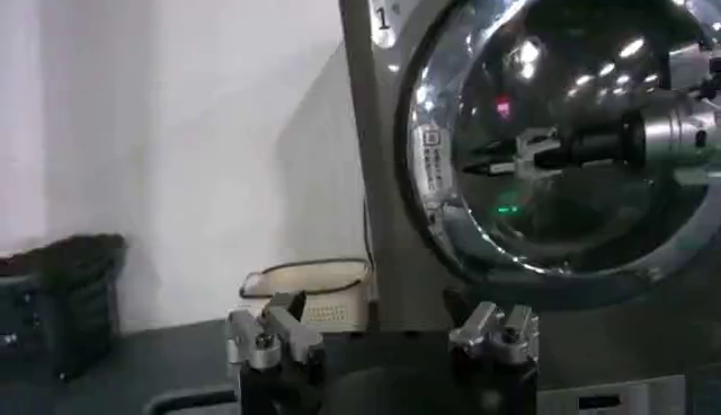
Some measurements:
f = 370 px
Camera-to-surface at <531, 43> range? Roughly is fine.
Answer:
Roughly 593 mm.
The surface at <571, 79> is how far from the door at <451, 226>? Roughly is fine. (Use "n/a" if it's out of view.)
Answer:
They're about 307 mm apart.
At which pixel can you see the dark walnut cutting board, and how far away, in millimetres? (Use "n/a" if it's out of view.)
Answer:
n/a
